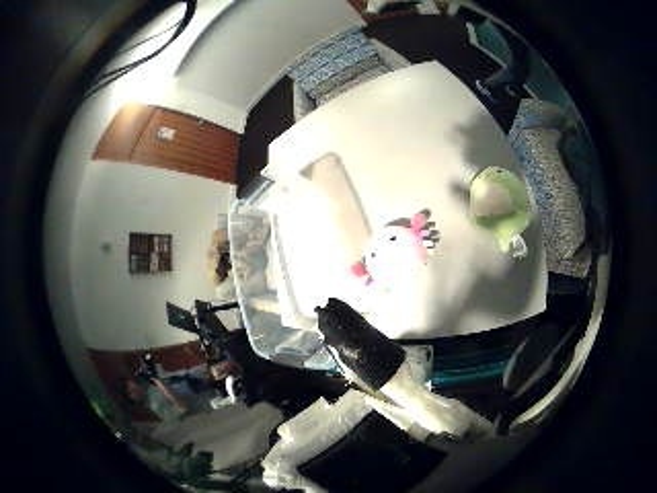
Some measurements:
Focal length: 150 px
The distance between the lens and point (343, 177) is 0.432 m.
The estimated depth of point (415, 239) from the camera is 0.260 m.
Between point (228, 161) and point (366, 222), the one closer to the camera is point (366, 222).
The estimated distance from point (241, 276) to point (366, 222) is 0.389 m.
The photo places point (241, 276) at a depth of 0.422 m.
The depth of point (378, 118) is 0.370 m.
